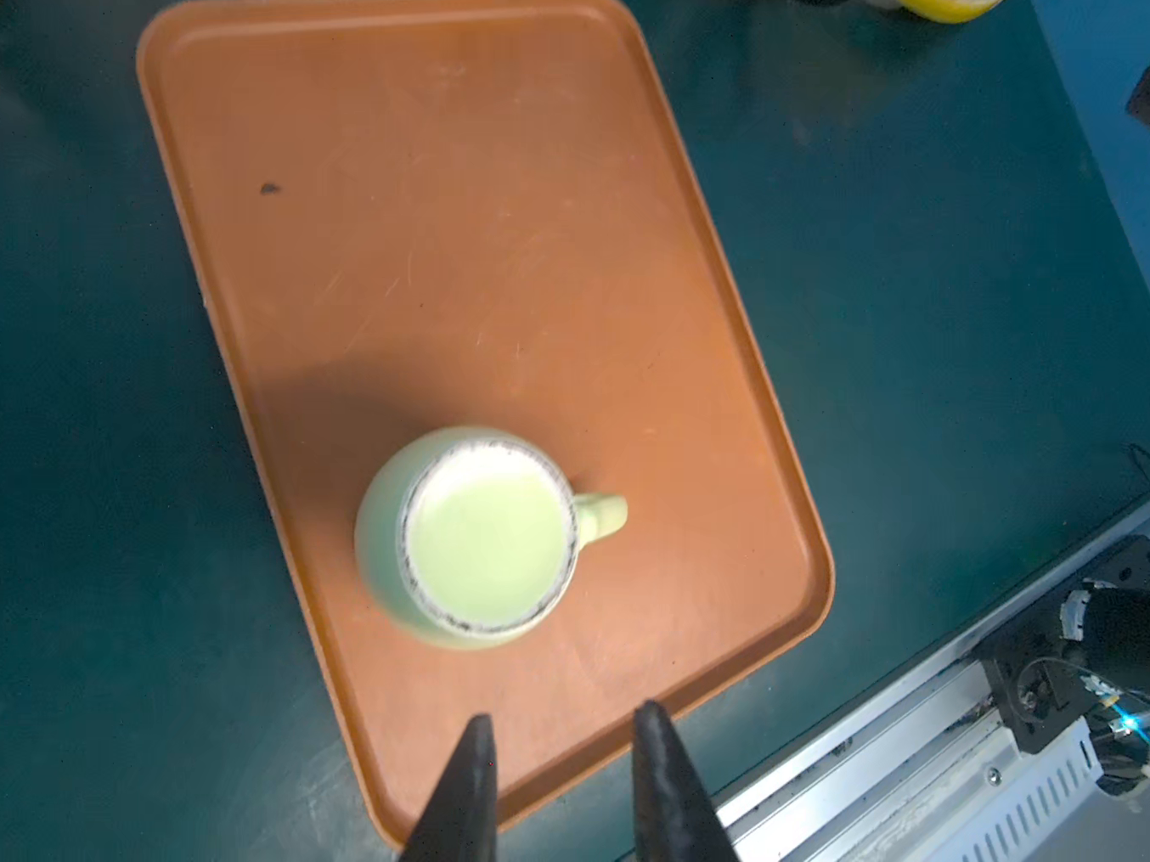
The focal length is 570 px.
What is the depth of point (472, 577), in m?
0.174
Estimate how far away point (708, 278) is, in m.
0.353
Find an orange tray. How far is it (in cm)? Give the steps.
Location: (453, 237)
Opposite edges: (250, 444), (734, 290)
Apparent size = √((734 - 250)² + (444 - 290)²) = 508 px
Physical size ≈ 27.5 cm
Distance from the camera = focal length · physical size / apparent size = 570 · 27.5 / 508 = 30.9 cm
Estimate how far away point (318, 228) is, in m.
0.278
